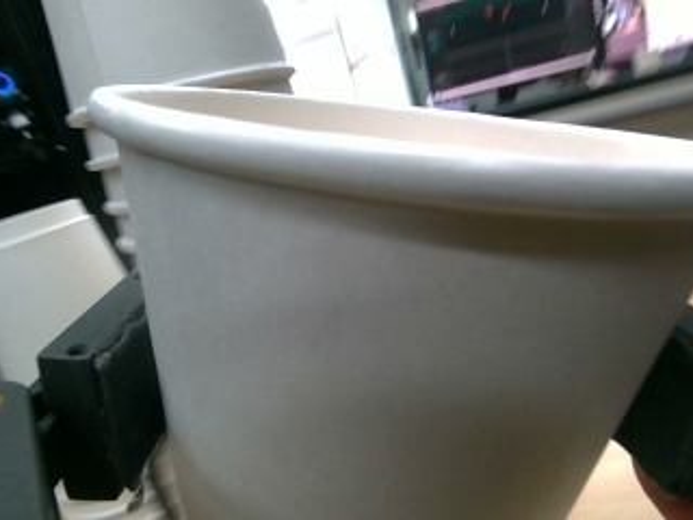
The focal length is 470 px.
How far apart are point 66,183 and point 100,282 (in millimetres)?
1352

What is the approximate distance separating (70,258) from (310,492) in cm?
20.5

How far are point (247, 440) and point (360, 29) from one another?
3.87m

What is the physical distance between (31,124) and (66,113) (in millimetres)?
95

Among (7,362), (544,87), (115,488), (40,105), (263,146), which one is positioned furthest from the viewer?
(544,87)

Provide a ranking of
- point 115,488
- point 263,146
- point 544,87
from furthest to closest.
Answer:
point 544,87, point 115,488, point 263,146

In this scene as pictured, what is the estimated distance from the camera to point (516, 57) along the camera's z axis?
174.8cm

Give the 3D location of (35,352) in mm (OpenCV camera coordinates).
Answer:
(-143, 42, 213)

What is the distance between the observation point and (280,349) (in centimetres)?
5.3

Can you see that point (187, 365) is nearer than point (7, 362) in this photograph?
Yes

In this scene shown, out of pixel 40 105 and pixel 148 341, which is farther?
pixel 40 105

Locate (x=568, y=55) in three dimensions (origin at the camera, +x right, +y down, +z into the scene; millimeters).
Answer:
(815, -752, 1734)

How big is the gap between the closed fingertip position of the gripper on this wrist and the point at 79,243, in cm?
17.8

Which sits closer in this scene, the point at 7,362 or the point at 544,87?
the point at 7,362

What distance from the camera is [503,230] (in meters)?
0.04

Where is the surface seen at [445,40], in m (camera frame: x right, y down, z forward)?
(0.366, -0.817, 1.749)

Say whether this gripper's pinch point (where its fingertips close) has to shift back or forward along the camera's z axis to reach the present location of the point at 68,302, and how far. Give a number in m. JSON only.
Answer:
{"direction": "forward", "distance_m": 0.104}

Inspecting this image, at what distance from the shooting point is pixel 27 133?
1292mm

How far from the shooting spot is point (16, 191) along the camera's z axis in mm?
1275

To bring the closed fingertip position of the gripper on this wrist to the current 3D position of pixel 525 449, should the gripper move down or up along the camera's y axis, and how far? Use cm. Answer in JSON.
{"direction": "down", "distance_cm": 1.8}

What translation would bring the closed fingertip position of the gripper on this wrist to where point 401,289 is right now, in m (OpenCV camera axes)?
(-0.001, -0.003, -0.065)

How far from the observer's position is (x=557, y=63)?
1745 millimetres

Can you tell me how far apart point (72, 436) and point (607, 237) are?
0.07 meters

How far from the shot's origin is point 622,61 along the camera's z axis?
1.72 m

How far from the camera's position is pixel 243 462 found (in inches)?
2.48

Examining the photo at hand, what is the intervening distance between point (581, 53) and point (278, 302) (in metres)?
2.04

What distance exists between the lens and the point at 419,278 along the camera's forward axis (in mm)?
47
